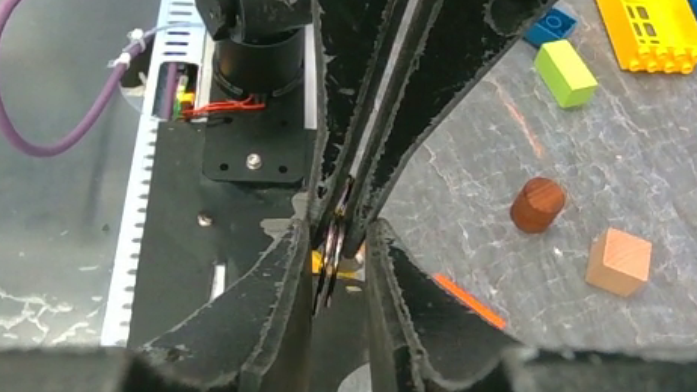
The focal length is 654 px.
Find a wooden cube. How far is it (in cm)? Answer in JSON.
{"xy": [619, 261], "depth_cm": 41.7}
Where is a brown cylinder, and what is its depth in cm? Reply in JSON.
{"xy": [536, 204], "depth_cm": 43.3}
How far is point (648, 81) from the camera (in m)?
0.551
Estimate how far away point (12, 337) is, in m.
0.372
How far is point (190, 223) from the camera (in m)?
0.424
